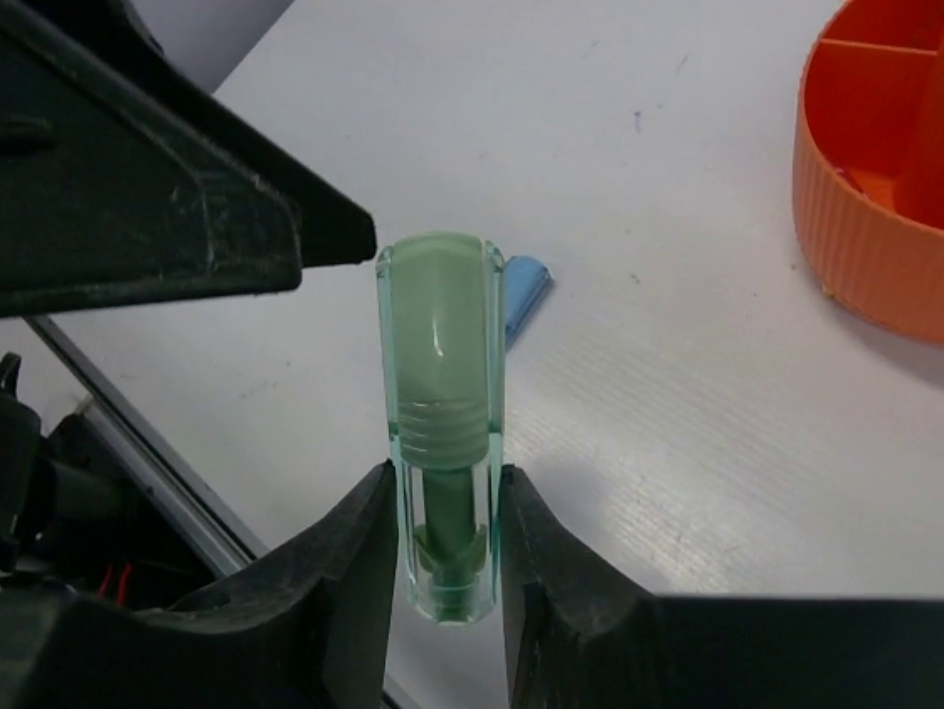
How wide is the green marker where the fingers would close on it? 2.5 centimetres
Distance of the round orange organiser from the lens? 28.8 centimetres
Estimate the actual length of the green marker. 8.5 centimetres
